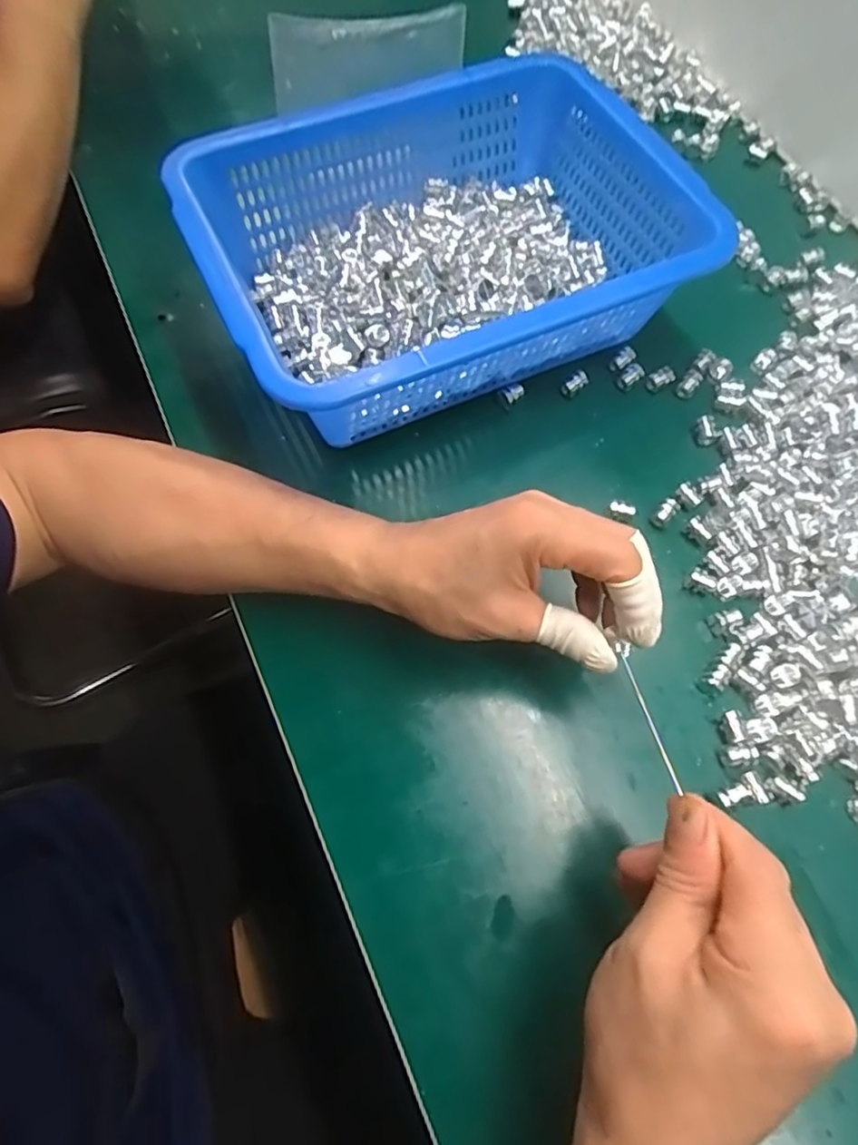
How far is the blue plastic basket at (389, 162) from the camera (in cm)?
42.6
